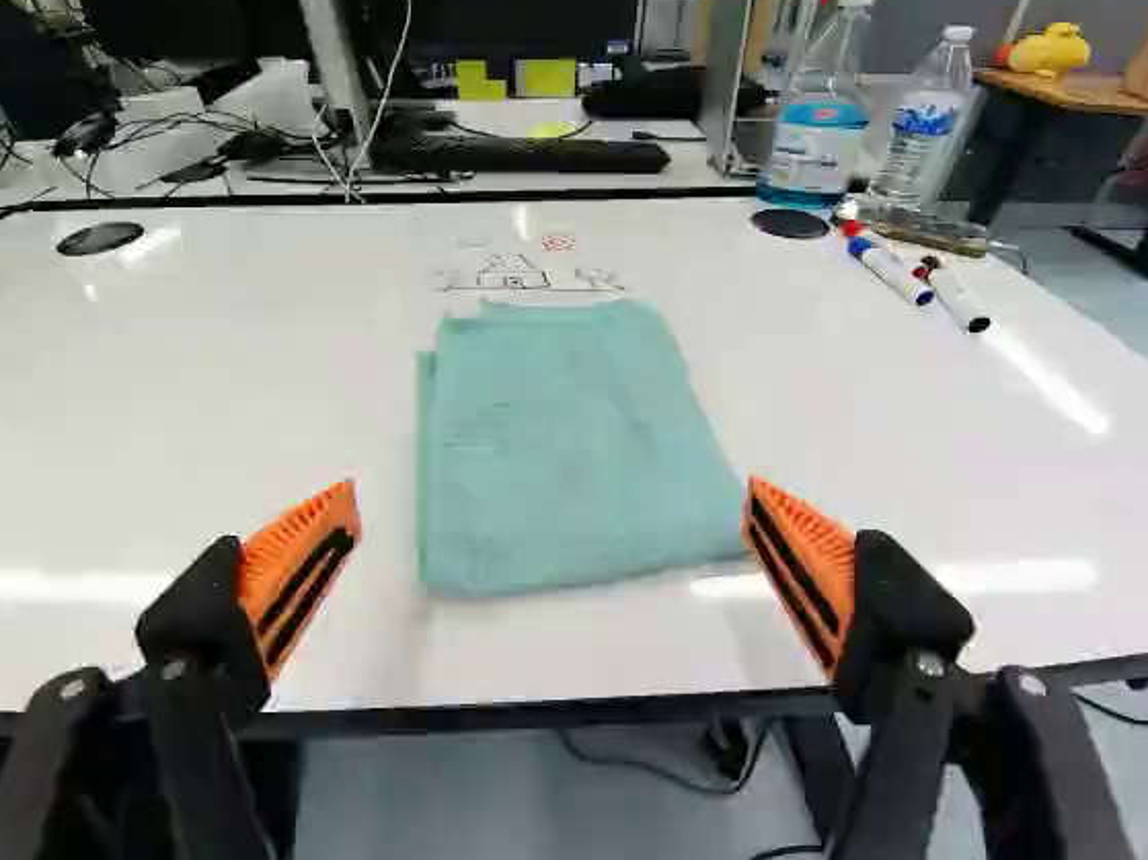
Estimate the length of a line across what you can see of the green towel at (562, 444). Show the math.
Physical size ≈ 19.1 cm
Endpoints: (415, 452), (715, 437)
Size in pixels = √((715 − 415)² + (452 − 437)²) = 300 px
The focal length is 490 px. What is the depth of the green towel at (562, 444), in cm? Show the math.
Distance = focal length × physical size / size in pixels = 490 × 19.1 / 300 = 31.2 cm
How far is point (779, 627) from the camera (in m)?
0.227
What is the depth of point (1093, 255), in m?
2.173
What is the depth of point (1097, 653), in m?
0.216
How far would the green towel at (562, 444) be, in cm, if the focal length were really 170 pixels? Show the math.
Distance = focal length × physical size / size in pixels = 170 × 19.1 / 300 = 10.8 cm
